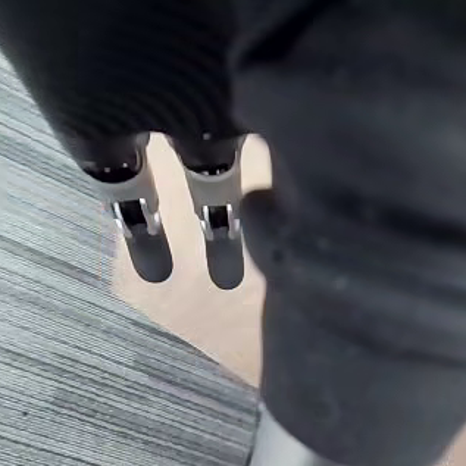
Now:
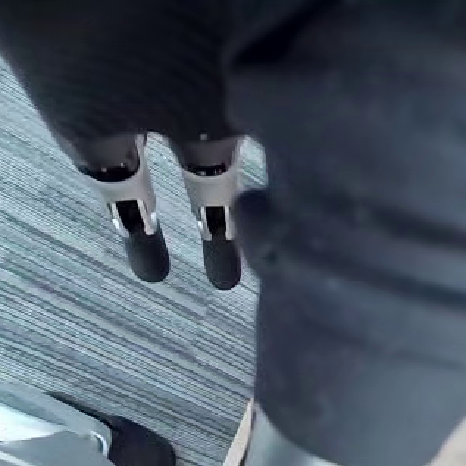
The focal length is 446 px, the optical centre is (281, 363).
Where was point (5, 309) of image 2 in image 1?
[138, 406]
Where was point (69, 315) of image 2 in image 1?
[192, 404]
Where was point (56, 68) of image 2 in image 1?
on the gripper
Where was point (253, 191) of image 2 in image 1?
on the gripper
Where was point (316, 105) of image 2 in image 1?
on the gripper
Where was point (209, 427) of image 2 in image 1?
out of view
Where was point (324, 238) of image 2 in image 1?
on the gripper
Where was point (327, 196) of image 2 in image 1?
on the gripper
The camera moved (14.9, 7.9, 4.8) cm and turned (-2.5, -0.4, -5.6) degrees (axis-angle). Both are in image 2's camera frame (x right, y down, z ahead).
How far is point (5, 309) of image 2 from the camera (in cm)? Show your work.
Same point in image 1: (138, 406)
Lens distortion: small
Without the rotation = (138, 406) rotated by (2.5, 0.4, 5.6) degrees = (139, 372)
Disparity in x = 139 - 5 = 134 px
Pixels from centre = 139 - 281 = -142 px
Depth = (focal length · move right - pixels from centre · move ahead) / disparity = (446 · 14.9 - (-142) · 4.8) / 134 = (6645.4 - (-681.6)) / 134 = 7327 / 134 = 54.7 cm
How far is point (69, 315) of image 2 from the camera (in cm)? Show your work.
Same point in image 1: (192, 404)
Lens distortion: small
Without the rotation = (192, 404) rotated by (2.5, 0.4, 5.6) degrees = (193, 376)
Disparity in x = 193 - 69 = 124 px
Pixels from centre = 193 - 281 = -88 px
Depth = (focal length · move right - pixels from centre · move ahead) / disparity = (446 · 14.9 - (-88) · 4.8) / 124 = (6645.4 - (-422.4)) / 124 = 7067.8 / 124 = 57.0 cm
